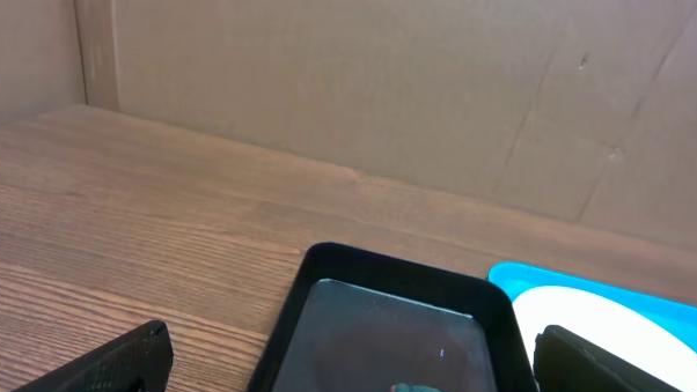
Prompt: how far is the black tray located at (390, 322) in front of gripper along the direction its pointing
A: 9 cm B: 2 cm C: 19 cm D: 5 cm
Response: C

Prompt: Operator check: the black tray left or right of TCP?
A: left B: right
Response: B

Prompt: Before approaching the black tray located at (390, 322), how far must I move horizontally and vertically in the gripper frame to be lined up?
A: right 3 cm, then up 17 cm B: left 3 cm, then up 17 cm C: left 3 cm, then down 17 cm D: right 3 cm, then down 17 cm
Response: D

